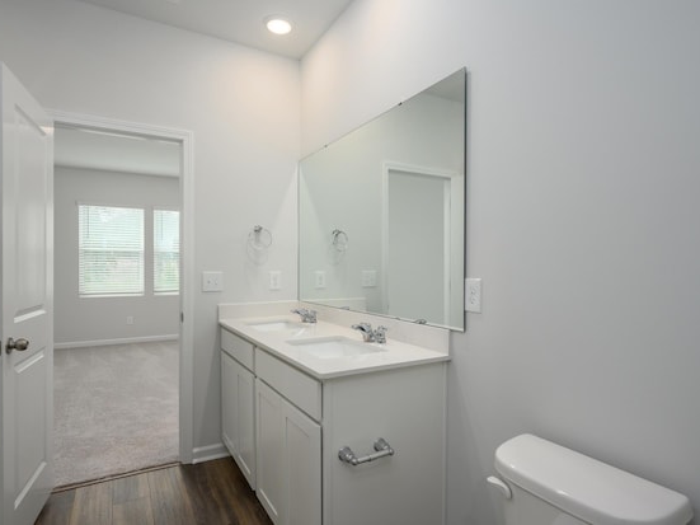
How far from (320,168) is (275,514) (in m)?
1.98

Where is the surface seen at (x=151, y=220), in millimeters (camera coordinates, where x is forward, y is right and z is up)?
(6585, -3107, 657)

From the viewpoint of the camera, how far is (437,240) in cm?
180

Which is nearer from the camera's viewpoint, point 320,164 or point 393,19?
point 393,19

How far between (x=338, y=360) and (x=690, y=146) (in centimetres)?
123

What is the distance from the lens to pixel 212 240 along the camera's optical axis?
9.02 feet

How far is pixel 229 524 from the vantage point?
1.99 meters

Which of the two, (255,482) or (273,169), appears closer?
(255,482)

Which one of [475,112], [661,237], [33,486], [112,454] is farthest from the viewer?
[112,454]

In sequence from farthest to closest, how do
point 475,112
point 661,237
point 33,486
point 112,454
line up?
point 112,454 → point 33,486 → point 475,112 → point 661,237

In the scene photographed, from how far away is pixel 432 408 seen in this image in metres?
1.67

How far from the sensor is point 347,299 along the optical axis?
249 centimetres

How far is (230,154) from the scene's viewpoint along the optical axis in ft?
9.26

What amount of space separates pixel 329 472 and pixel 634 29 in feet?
5.21

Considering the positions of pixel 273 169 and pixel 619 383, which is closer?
pixel 619 383

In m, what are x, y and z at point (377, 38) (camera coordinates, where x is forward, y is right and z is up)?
(2.21, 0.15, 1.17)

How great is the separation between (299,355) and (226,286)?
50.7 inches

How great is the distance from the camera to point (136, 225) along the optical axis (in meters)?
6.50

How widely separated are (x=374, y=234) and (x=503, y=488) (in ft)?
4.66

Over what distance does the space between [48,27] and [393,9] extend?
6.27ft

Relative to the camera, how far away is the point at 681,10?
39.5 inches

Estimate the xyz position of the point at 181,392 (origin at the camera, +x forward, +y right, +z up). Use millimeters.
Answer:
(2676, -1076, -826)

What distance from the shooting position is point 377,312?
2186 millimetres
